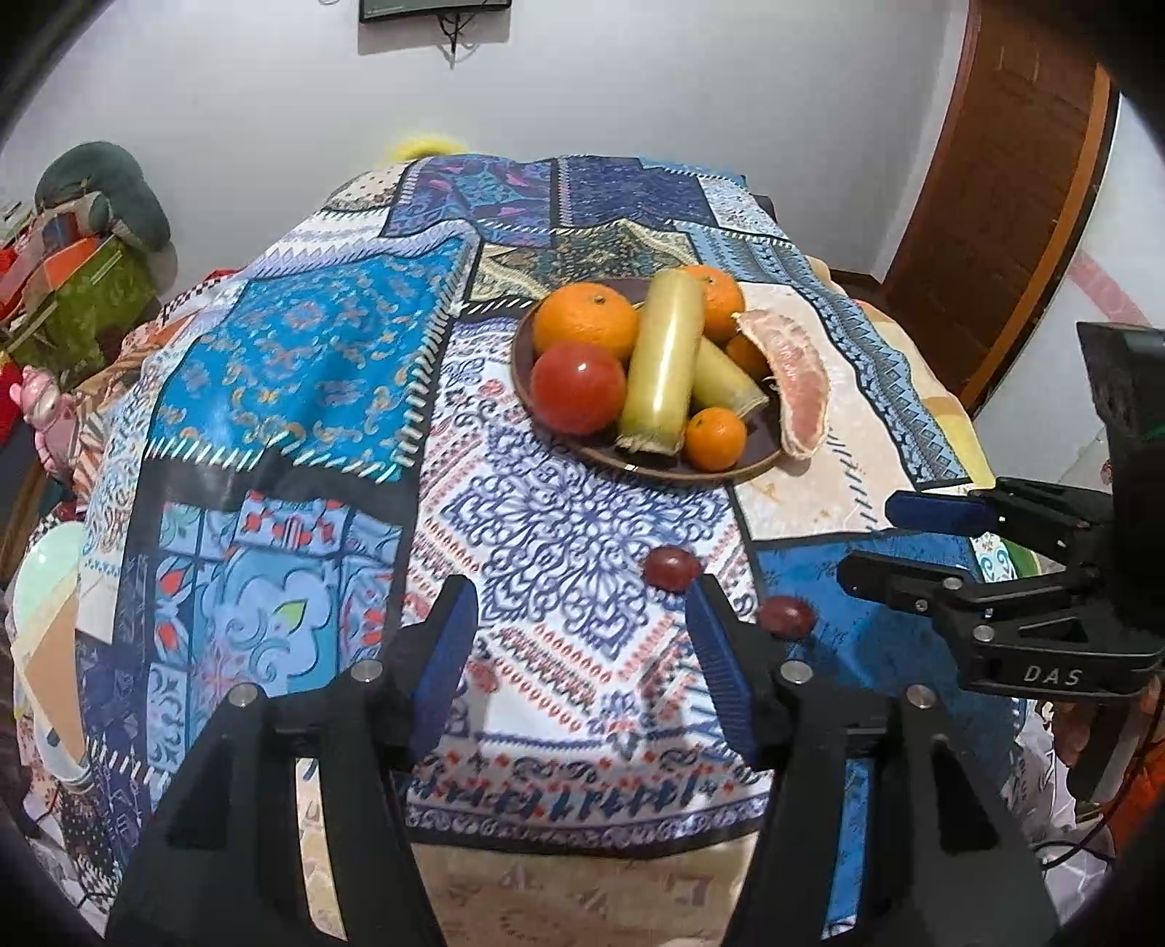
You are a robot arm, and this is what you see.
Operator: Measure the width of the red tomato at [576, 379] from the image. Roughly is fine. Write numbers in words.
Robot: Five centimetres.
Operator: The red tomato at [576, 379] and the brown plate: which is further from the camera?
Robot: The brown plate.
